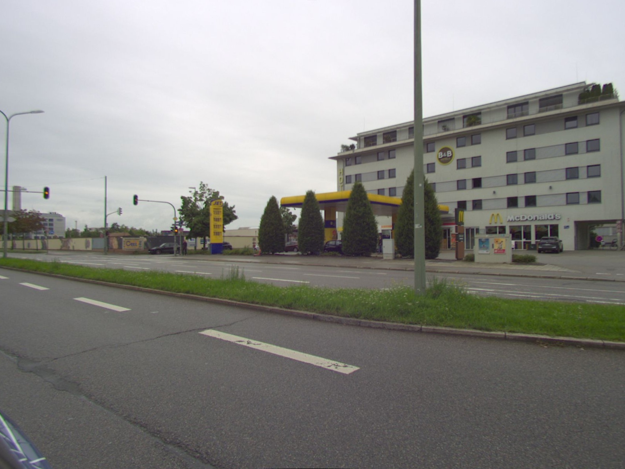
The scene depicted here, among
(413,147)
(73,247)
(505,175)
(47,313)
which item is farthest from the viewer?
(73,247)

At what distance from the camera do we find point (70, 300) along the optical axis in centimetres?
1043

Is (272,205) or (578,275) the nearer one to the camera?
(578,275)

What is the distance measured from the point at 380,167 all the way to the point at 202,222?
28282 mm

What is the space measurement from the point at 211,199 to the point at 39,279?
3057 cm

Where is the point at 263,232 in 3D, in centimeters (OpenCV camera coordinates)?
(-459, -16, 3631)

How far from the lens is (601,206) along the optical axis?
4096 cm

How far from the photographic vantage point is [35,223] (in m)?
62.7

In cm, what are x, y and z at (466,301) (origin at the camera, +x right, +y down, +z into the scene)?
(260, 109, 659)

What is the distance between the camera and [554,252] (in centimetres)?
3831

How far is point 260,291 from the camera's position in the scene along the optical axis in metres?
9.38

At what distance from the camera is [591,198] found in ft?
145

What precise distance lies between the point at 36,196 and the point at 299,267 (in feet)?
81.7

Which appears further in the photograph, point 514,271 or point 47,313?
point 514,271

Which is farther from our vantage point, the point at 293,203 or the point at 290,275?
the point at 293,203

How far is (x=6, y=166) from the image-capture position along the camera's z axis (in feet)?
87.2

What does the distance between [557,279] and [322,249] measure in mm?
19592

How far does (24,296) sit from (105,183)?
54877mm

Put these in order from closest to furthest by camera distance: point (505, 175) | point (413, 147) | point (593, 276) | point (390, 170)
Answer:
point (413, 147) → point (593, 276) → point (505, 175) → point (390, 170)

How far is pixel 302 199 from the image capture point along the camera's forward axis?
37.1 meters

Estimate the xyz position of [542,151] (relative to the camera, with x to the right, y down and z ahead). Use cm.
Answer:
(2649, -929, 4466)

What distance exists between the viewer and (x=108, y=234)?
54.7 m

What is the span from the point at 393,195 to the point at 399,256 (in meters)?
30.4
